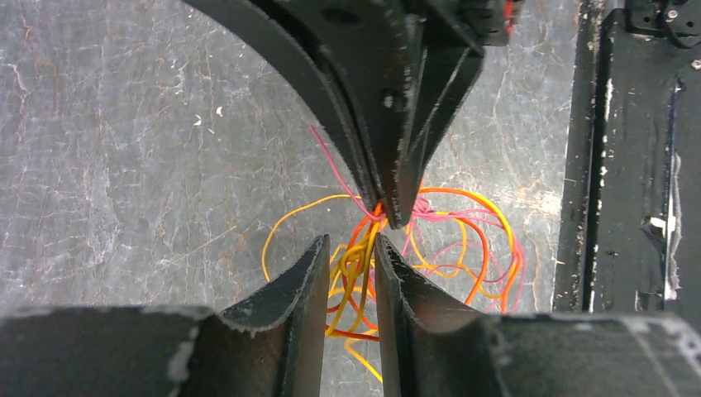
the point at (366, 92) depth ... 10 cm
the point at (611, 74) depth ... 35 cm
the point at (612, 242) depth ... 33 cm
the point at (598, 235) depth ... 33 cm
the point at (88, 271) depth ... 35 cm
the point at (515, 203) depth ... 34 cm
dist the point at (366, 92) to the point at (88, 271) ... 38 cm
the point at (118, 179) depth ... 36 cm
